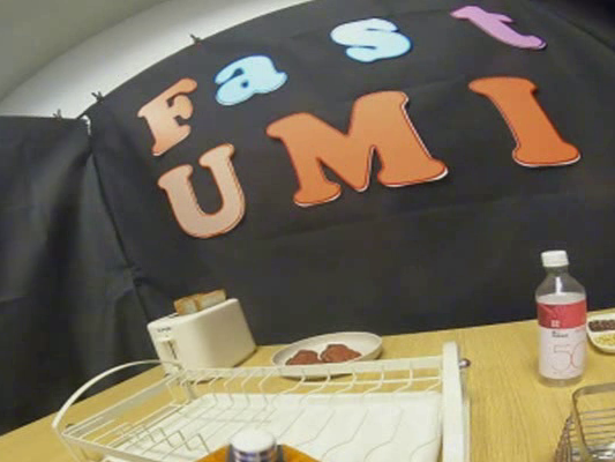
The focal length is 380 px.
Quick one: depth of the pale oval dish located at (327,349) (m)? roughly 0.645 meters
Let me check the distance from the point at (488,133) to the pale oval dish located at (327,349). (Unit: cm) roughly 60.4 centimeters
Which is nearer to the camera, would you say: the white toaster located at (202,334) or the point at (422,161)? the white toaster located at (202,334)
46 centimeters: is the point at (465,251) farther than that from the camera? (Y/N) Y
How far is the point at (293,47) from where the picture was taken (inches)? roughly 35.5 inches
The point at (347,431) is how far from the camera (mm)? roughly 346 millimeters
